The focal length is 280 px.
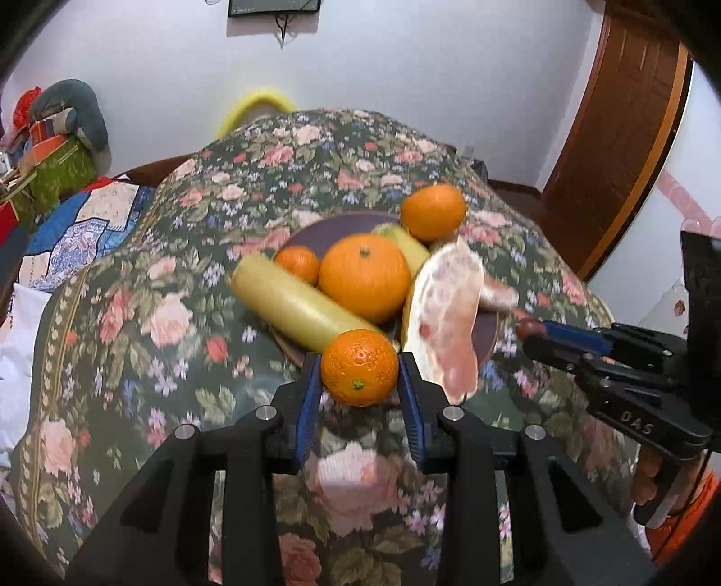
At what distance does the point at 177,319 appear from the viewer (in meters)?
0.176

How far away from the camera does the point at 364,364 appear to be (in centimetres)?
10.4

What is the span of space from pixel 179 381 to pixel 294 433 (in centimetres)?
13.3

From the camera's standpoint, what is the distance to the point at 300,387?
0.305 feet

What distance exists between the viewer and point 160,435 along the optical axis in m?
0.117

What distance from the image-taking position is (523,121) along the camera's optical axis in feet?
4.657

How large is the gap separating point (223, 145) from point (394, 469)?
23.59 inches

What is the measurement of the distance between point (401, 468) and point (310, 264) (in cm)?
14.8

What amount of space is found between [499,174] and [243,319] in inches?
85.27

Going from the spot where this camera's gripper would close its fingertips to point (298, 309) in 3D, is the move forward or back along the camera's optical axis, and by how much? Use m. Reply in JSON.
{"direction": "forward", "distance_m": 0.031}

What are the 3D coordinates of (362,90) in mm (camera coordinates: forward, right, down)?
(1140, 9, -1011)

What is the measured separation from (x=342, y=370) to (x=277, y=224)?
0.256 m

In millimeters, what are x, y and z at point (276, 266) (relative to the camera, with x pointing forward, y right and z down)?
(175, -56, -16)

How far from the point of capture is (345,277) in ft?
0.583

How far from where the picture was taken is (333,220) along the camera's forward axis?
0.885ft

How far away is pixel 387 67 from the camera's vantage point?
1.056 m

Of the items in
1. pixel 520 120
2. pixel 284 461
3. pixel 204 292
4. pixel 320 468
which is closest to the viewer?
pixel 284 461

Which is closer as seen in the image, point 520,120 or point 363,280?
point 363,280

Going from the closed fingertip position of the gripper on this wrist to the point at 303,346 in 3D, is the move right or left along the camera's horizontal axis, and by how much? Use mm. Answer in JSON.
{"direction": "left", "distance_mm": 35}

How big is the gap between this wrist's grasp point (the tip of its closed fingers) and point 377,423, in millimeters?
60

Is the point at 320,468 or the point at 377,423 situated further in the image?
the point at 377,423

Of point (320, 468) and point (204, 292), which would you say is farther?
point (204, 292)

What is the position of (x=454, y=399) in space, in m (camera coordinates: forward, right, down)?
(0.155, 0.057, 0.067)

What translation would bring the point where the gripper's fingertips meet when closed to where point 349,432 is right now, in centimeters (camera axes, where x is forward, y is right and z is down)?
(2.6, -0.7, 5.3)

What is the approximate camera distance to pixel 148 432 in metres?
0.115

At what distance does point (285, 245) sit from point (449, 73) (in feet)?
5.103

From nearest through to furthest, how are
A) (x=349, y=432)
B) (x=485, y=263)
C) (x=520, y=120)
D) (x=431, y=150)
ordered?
(x=349, y=432)
(x=485, y=263)
(x=431, y=150)
(x=520, y=120)
